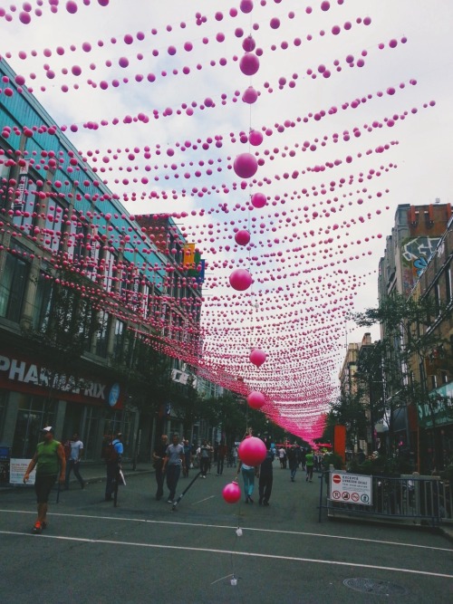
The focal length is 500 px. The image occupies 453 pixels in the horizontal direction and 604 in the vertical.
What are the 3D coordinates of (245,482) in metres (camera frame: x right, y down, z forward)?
(0.55, 5.07, 14.01)

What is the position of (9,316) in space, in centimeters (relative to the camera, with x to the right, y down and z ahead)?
(-885, 59, 2031)

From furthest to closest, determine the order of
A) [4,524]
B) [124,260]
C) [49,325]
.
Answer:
[124,260], [49,325], [4,524]

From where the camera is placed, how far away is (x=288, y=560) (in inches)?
275

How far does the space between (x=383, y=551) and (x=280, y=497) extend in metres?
8.73

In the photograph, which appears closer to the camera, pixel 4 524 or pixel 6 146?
pixel 4 524

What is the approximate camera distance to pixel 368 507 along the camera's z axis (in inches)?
450

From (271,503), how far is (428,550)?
650 centimetres

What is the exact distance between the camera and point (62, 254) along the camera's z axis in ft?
59.5

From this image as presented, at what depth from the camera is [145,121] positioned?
27.3ft

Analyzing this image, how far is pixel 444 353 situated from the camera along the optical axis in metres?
16.5

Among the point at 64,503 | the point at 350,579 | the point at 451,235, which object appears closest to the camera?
the point at 350,579

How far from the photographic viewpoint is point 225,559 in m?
6.89

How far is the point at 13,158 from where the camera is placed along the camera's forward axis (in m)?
19.1

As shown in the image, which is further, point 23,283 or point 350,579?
point 23,283

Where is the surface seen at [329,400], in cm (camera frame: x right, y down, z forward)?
(803, 771, 3891)

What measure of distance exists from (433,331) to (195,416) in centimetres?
2326

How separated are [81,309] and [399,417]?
1047 inches

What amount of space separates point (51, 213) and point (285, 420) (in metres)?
34.9

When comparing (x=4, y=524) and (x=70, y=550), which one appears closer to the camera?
(x=70, y=550)

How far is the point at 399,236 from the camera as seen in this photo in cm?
4012

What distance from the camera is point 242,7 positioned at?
5789 mm

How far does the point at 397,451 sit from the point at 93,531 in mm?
23827
